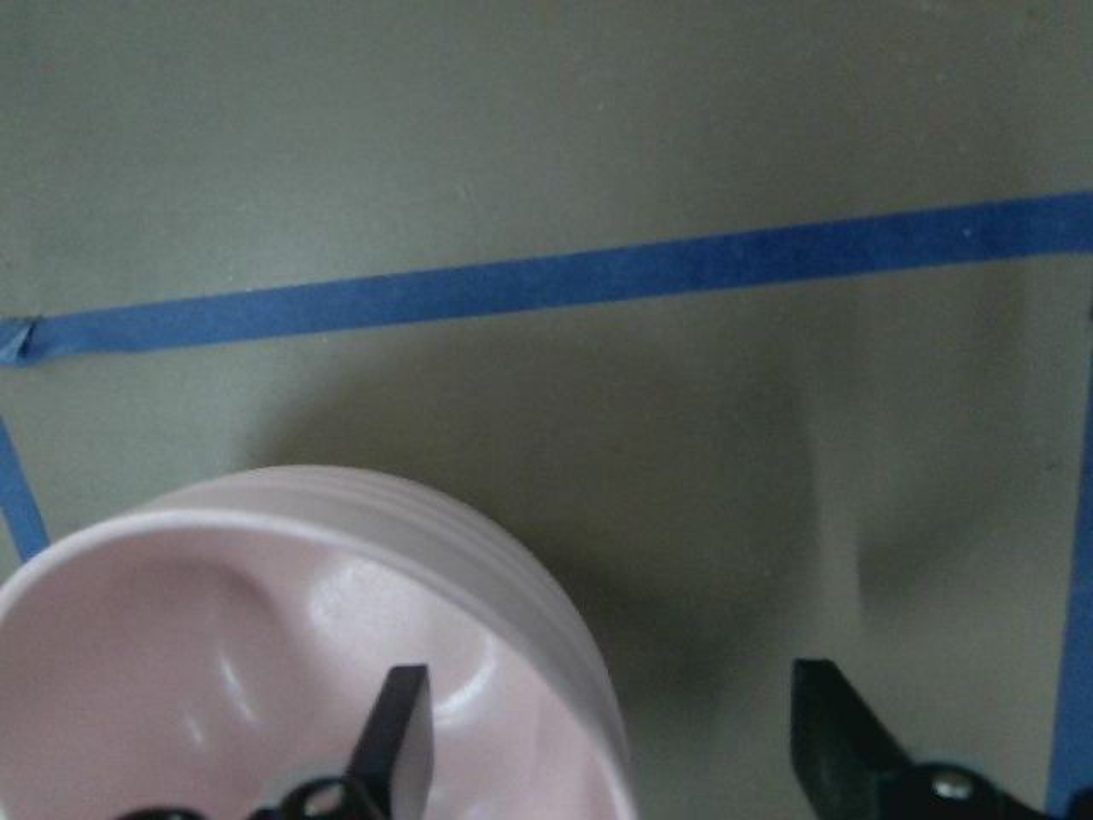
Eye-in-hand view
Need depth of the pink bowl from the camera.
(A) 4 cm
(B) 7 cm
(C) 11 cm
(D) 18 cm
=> D
